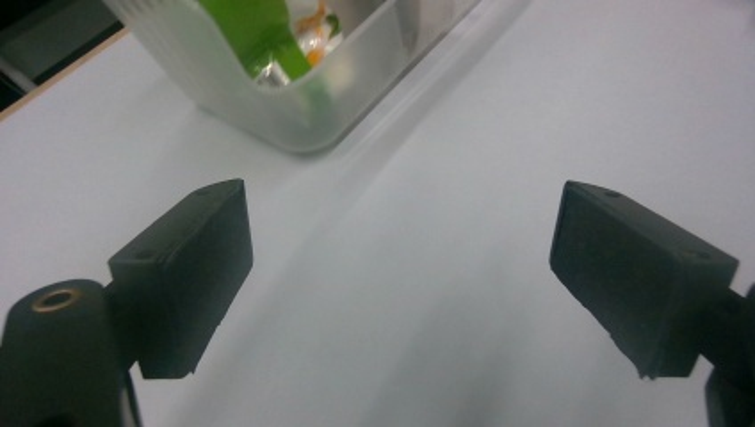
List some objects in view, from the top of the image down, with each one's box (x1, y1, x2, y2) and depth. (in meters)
- translucent plastic bin: [103, 0, 479, 153]; 0.190 m
- green snack package: [199, 0, 312, 80]; 0.167 m

